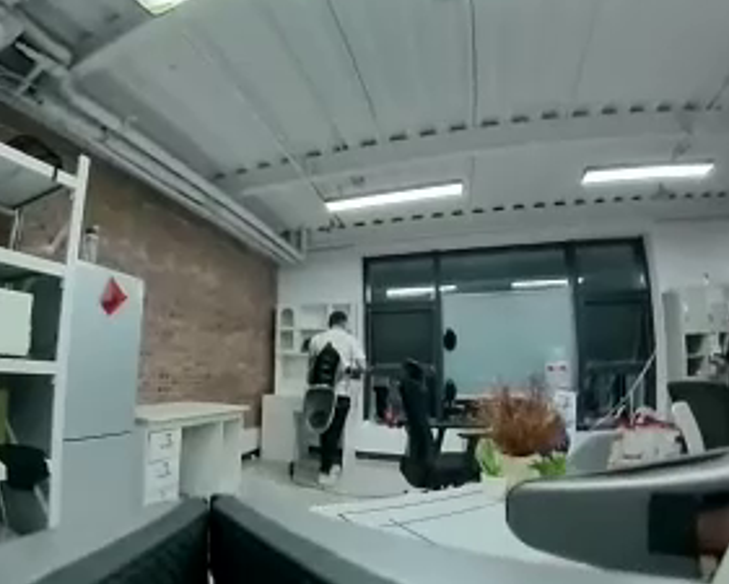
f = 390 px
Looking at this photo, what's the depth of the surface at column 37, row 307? The depth of the surface at column 37, row 307 is 1.31 m.
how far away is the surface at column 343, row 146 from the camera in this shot Along the camera's viewing axis, the surface at column 343, row 146 is 3.28 m out.
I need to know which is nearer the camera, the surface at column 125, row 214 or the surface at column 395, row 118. Of the surface at column 125, row 214 and the surface at column 395, row 118, the shallower in depth is the surface at column 125, row 214.
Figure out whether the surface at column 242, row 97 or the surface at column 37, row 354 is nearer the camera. From the camera's viewpoint, the closer of the surface at column 37, row 354 and the surface at column 242, row 97 is the surface at column 37, row 354.
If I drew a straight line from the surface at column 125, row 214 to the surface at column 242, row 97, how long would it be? The distance separating the surface at column 125, row 214 and the surface at column 242, row 97 is roughly 1.19 m.
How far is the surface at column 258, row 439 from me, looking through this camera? From the viewpoint of this photo, the surface at column 258, row 439 is 4.27 m away.
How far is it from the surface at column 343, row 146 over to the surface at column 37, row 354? As the crow flies, the surface at column 343, row 146 to the surface at column 37, row 354 is 2.79 m.
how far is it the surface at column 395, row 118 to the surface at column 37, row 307 Measured point to point, the surface at column 395, row 118 and the surface at column 37, row 307 are 2.73 m apart.
